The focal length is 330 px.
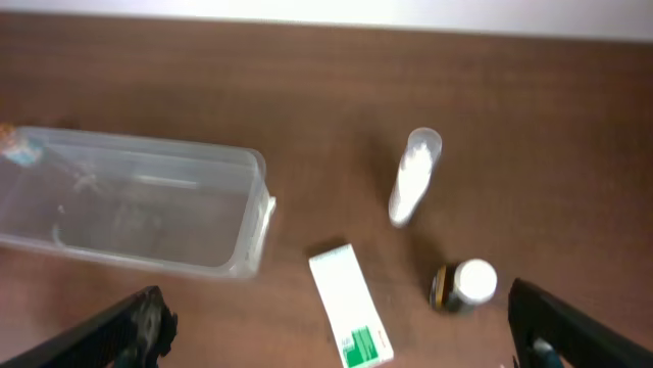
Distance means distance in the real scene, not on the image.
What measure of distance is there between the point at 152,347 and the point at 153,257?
368 mm

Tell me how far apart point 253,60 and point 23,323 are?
18.29 inches

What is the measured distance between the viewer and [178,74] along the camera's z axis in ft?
1.786

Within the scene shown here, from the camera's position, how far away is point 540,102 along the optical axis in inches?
18.44

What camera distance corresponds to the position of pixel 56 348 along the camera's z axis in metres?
0.062

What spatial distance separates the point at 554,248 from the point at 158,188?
0.503 meters

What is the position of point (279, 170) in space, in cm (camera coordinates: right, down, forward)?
(-6.0, -1.7, 45.2)

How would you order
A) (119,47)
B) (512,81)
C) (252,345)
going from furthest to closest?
1. (119,47)
2. (512,81)
3. (252,345)

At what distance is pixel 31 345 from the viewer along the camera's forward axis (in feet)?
1.241

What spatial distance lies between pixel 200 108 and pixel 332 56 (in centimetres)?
22.3

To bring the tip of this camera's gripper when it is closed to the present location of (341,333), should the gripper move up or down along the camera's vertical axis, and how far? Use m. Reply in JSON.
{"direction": "down", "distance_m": 0.118}

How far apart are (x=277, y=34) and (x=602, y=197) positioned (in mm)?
528

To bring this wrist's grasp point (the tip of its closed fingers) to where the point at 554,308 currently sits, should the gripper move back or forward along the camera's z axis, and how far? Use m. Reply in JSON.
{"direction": "back", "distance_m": 0.020}

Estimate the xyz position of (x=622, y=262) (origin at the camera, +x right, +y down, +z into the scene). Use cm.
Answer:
(33.5, 8.9, 36.7)

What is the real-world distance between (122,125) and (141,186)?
121 millimetres

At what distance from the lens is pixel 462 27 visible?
52.6 centimetres

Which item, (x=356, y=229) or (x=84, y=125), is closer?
(x=356, y=229)

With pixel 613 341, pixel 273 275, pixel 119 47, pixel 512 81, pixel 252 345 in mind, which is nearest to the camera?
pixel 613 341

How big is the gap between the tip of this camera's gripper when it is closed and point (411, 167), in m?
0.229

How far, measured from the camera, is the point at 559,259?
0.374 meters

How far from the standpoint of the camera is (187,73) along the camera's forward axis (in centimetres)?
54.3

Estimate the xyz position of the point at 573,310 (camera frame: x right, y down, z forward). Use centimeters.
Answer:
(5.7, 2.9, 7.4)

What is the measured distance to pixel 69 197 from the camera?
45.7 cm

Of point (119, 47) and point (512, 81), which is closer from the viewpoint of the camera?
point (512, 81)

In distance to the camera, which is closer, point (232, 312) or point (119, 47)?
point (232, 312)

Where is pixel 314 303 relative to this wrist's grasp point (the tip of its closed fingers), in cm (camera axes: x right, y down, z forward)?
(-1.0, 10.1, 28.0)

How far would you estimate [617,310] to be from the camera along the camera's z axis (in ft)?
1.141
